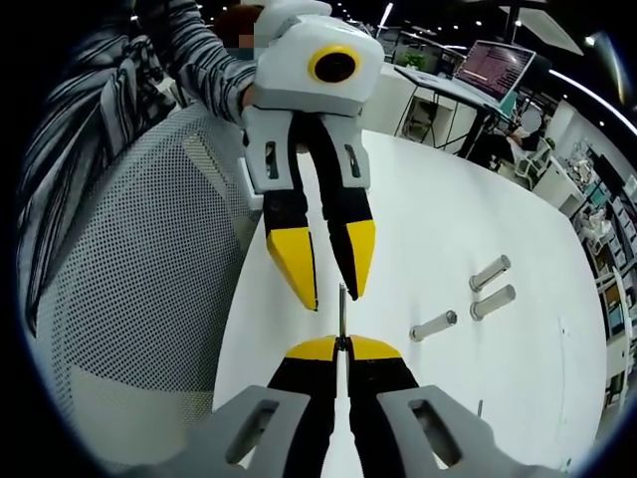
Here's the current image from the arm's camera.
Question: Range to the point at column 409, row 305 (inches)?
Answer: 8.5 in

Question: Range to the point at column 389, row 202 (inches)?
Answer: 12.0 in

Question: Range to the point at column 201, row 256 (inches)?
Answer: 7.8 in

